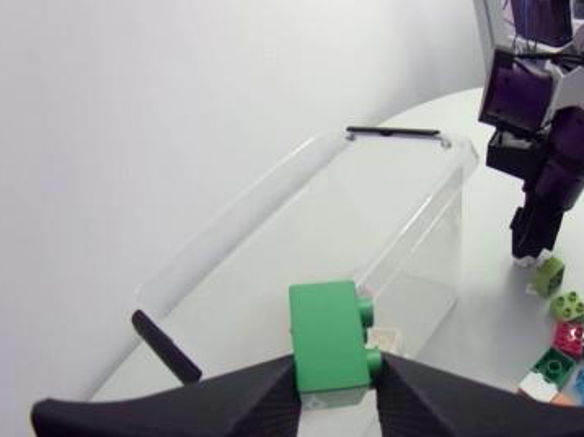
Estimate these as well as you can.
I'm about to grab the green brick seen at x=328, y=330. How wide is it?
2.1 centimeters
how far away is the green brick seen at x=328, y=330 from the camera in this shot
10.3 centimeters
